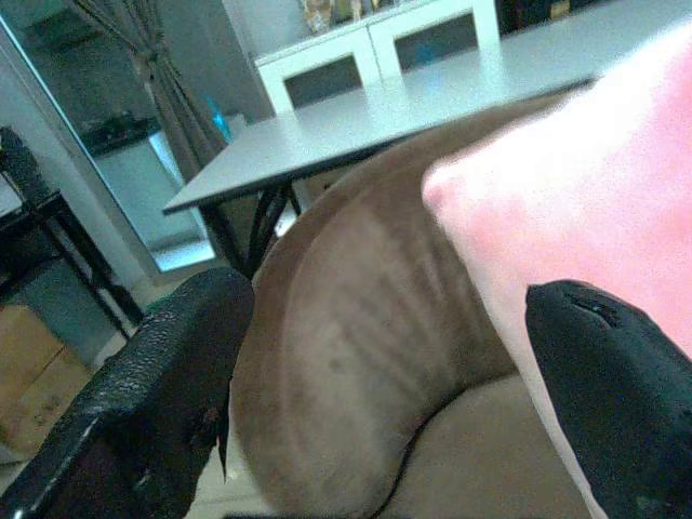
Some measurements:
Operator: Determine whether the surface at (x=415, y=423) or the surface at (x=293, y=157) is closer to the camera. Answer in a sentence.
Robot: It looks like the surface at (x=415, y=423) is nearer.
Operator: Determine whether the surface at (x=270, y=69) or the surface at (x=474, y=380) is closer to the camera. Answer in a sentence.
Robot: It looks like the surface at (x=474, y=380) is nearer.
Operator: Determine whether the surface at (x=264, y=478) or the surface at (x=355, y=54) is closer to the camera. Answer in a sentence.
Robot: It looks like the surface at (x=264, y=478) is nearer.
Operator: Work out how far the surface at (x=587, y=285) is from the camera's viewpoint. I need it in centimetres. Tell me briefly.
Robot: Maybe 9.0 centimeters.
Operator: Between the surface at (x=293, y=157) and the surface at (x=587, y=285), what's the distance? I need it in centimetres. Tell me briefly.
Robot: Close to 83.3 centimeters.
